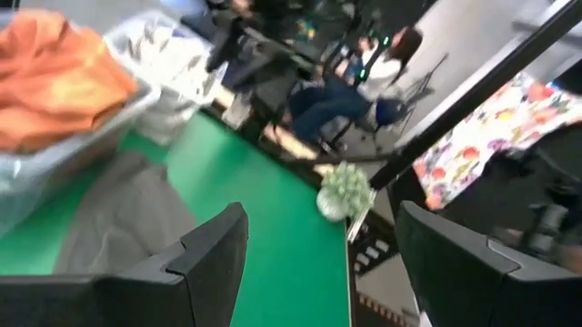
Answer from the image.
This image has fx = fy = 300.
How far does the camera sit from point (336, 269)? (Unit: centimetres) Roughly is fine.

~73 centimetres.

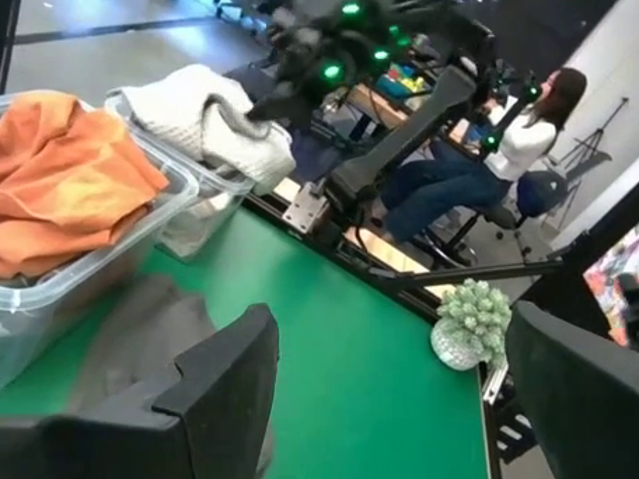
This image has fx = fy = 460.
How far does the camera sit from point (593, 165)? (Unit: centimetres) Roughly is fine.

~390 centimetres.

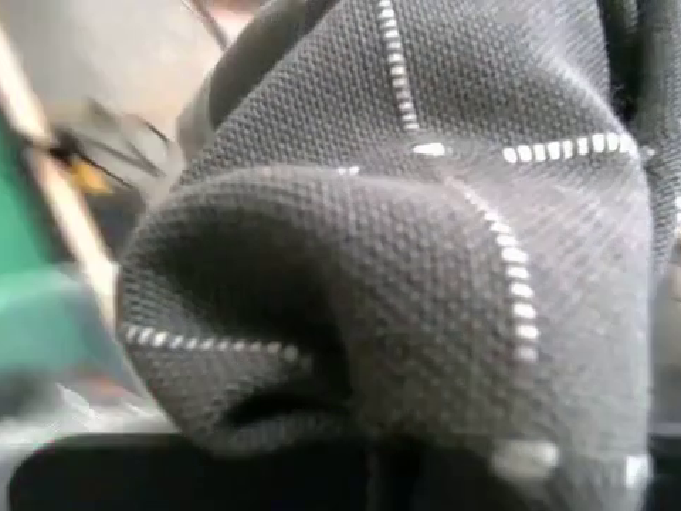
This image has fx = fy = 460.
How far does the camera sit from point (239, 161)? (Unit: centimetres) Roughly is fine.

~8 centimetres.

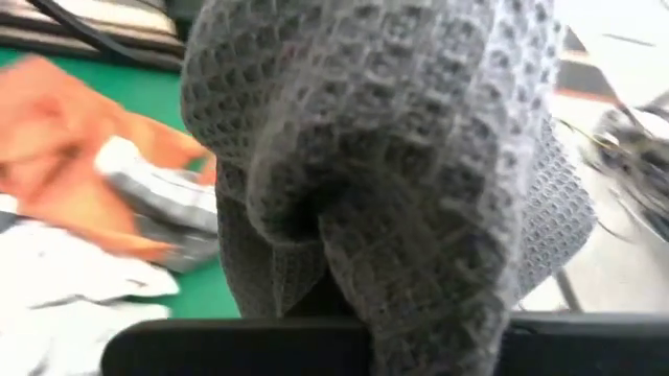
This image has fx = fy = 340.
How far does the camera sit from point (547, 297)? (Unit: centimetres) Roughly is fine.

~163 centimetres.

